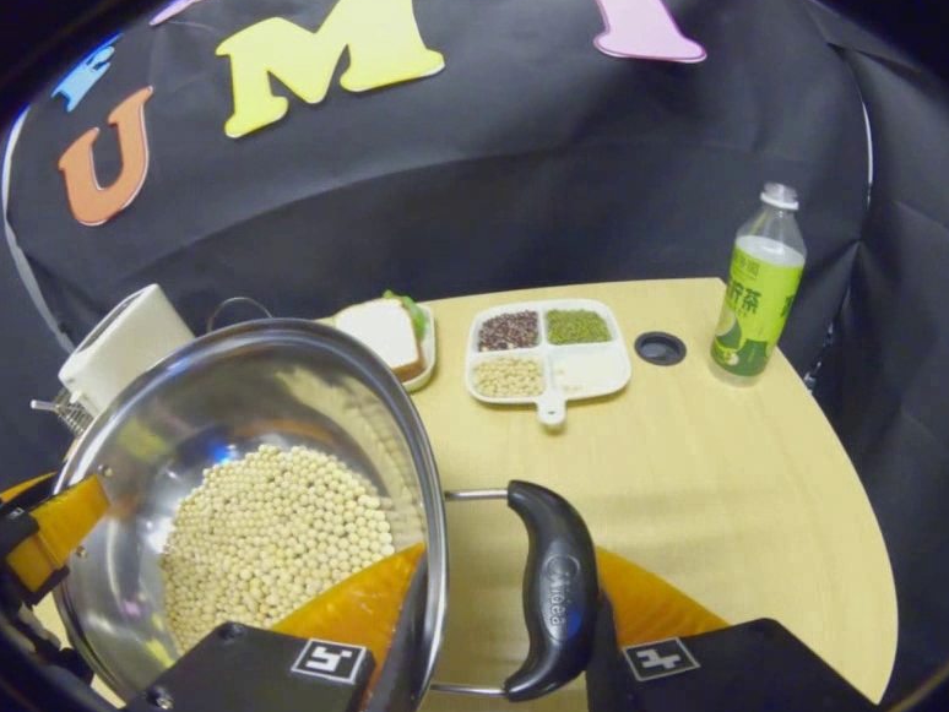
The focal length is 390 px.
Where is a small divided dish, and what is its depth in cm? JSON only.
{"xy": [584, 369], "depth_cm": 37.2}
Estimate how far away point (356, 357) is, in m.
0.167
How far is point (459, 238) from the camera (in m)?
0.563
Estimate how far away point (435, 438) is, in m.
0.356
